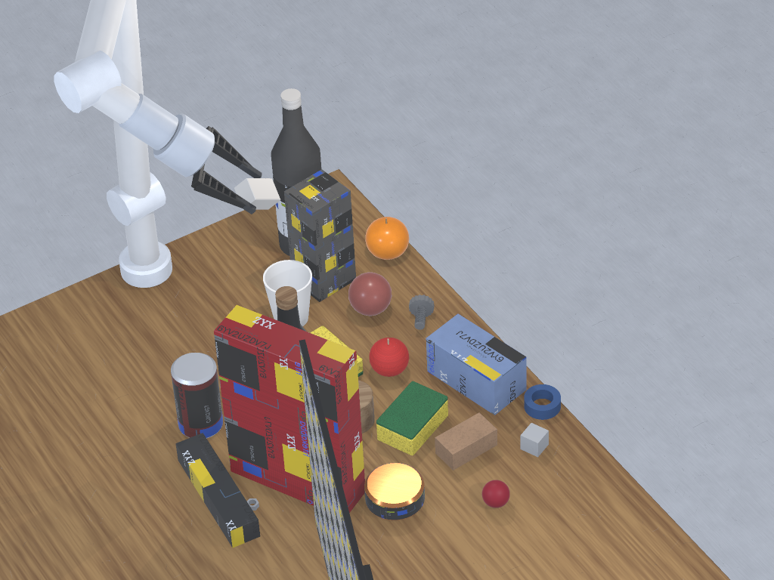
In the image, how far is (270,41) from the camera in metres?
5.679

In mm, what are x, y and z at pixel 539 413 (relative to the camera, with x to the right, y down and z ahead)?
(223, 181, 3638)

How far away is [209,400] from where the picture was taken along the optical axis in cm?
359.3

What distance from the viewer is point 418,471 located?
353.9 centimetres

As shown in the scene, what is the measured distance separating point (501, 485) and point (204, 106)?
2.203 metres

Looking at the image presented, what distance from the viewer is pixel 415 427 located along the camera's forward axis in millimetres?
3590

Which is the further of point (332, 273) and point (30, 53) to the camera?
point (30, 53)

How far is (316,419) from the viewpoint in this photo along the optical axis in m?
3.101

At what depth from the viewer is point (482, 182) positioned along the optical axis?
5.300 metres

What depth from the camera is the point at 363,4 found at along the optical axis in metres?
5.769

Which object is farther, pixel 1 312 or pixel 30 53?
pixel 30 53

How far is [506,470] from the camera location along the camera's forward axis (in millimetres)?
3576

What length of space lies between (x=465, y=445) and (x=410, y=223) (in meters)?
1.687

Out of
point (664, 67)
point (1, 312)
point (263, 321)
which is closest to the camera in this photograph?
point (263, 321)

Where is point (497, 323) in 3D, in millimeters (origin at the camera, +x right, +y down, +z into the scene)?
(222, 67, 4988)

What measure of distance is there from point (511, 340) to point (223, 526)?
5.084ft

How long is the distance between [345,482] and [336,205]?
47.9 centimetres
